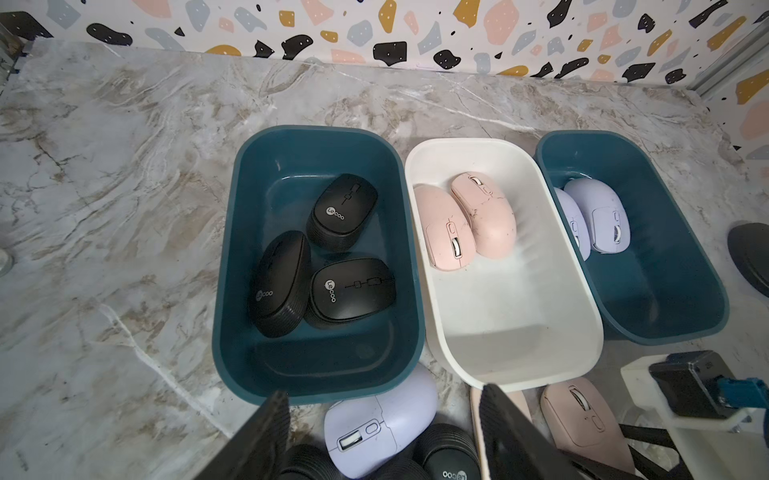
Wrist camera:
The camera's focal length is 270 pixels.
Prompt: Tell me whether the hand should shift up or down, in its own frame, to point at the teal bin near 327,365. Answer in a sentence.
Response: In the gripper frame, pointing straight at the teal bin near 327,365 requires the gripper to move down.

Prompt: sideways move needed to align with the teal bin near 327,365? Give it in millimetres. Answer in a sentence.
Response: The horizontal offset in the image from the tool tip to the teal bin near 327,365 is 50 millimeters left.

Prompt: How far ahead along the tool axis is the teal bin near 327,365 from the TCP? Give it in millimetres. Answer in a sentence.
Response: Projected onto the approach axis, the distance from the fingertips to the teal bin near 327,365 comes to 120 millimeters.

